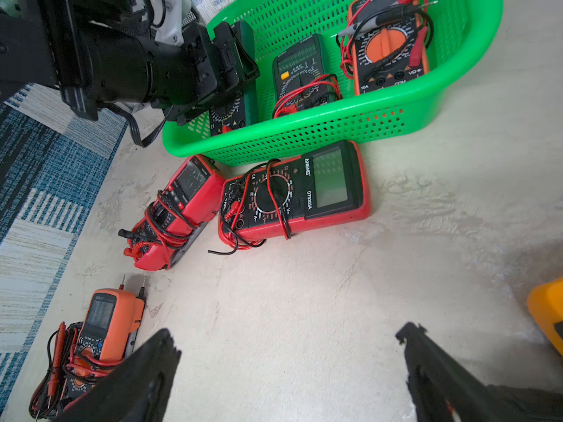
Question: Relative to the gripper, where exactly is the orange meter at (389, 48): left/right, above/below, ahead/behind? Answer in cm.
Answer: right by 11.2 centimeters / up by 12.0 centimeters / forward by 25.1 centimeters

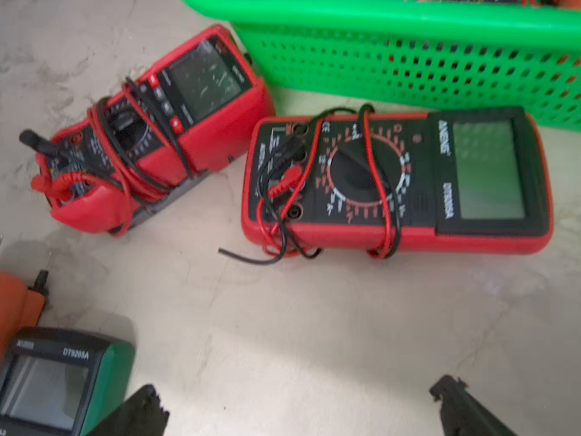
Question: Relative to the gripper, where exactly is the flat red multimeter at (395, 184): left/right, above/below, ahead/behind? Answer in cm.
Answer: right by 5.8 centimeters / up by 3.6 centimeters / forward by 11.2 centimeters

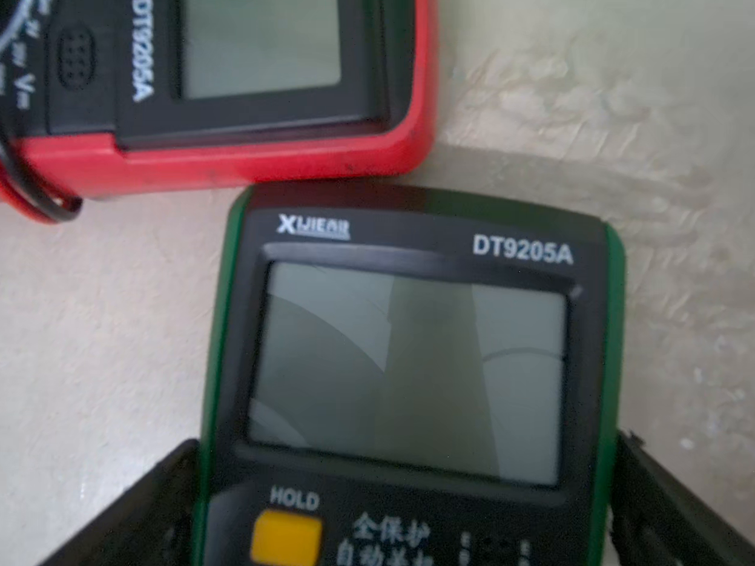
Question: Relative to the gripper, where exactly is the red meter at (210, 30): left/right, above/below, ahead/behind? Answer in cm.
Answer: left by 4.1 centimeters / up by 8.5 centimeters / forward by 3.0 centimeters

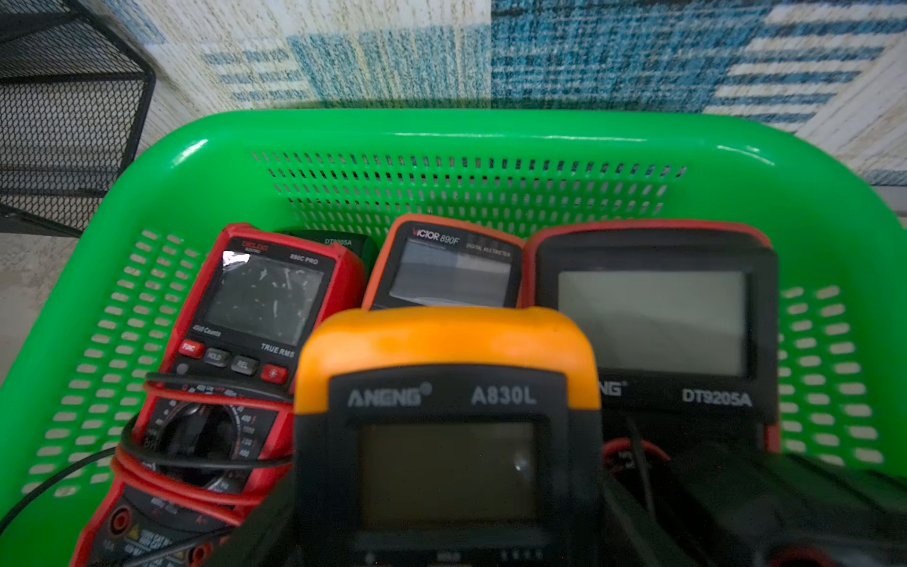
Question: Relative to the gripper, where exactly is the green basket at (441, 133): left/right, above/below, ahead/behind? Answer in cm.
Answer: left by 0.5 centimeters / up by 7.8 centimeters / forward by 11.8 centimeters

